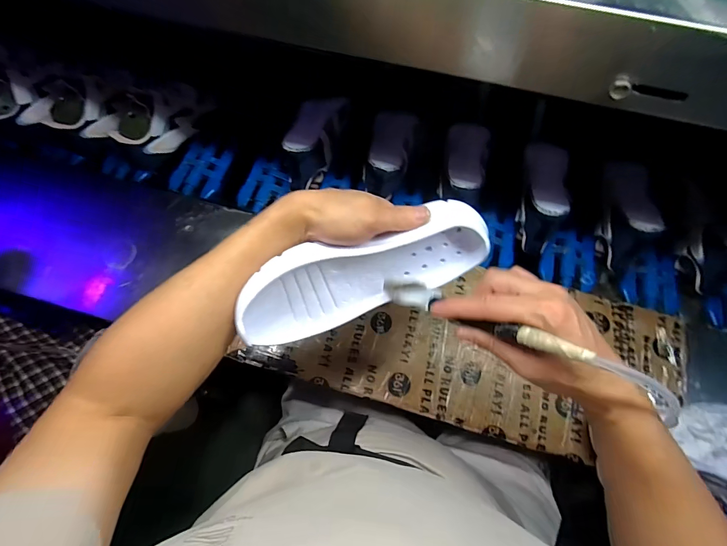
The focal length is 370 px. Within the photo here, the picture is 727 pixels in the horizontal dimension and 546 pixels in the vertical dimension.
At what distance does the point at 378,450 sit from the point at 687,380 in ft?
1.597

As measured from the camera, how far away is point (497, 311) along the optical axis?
11.00 inches

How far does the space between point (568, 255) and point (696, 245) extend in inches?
7.56

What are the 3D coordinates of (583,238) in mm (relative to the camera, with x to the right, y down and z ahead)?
(408, -63, 678)

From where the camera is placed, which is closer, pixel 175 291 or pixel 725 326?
pixel 175 291

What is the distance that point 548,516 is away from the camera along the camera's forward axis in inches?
22.33

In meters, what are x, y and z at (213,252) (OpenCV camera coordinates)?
(-0.132, -0.018, 0.321)

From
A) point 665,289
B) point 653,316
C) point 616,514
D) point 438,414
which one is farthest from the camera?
point 665,289

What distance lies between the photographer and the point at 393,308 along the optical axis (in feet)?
1.859

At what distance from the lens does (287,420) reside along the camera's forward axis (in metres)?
0.579

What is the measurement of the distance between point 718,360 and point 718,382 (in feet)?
0.117

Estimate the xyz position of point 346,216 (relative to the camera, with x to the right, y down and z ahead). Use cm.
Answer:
(-1.5, -4.9, 32.0)

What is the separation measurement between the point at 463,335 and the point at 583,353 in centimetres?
8.8

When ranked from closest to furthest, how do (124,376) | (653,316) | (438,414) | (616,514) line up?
1. (124,376)
2. (616,514)
3. (438,414)
4. (653,316)

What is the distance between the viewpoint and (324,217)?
321mm

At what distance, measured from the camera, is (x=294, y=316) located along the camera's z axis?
36.9 cm

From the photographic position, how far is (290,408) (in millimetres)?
620

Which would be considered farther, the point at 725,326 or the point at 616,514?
the point at 725,326

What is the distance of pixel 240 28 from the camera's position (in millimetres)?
675

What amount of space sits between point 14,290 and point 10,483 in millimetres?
557

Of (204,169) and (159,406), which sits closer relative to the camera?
(159,406)

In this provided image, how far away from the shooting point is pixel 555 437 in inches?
20.09

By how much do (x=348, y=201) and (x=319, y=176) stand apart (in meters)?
0.427
